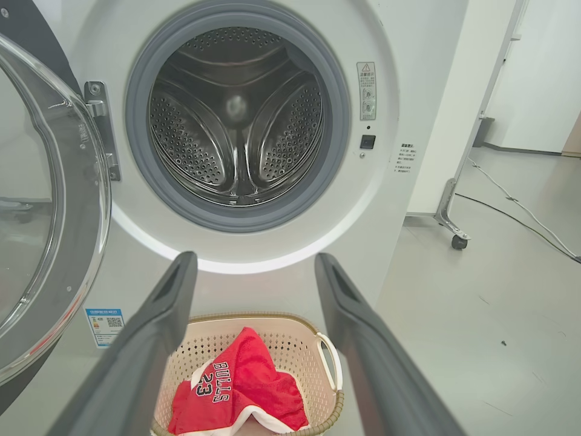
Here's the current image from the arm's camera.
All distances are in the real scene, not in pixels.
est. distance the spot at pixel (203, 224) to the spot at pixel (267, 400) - 0.274 m.
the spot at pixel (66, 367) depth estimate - 0.507 m.
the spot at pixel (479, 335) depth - 0.767 m.
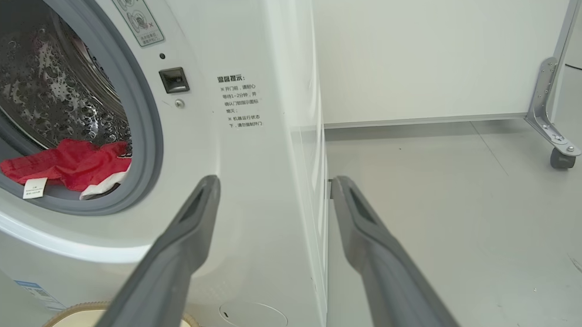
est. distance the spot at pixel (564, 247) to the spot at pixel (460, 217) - 0.176 m.
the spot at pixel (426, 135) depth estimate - 0.910 m.
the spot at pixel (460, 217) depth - 0.653 m.
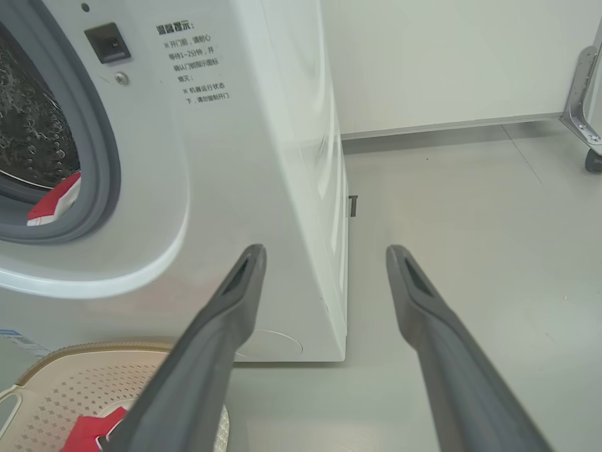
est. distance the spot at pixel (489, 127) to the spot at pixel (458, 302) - 0.611 m.
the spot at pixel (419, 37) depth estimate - 0.643 m.
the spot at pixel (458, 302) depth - 0.496 m.
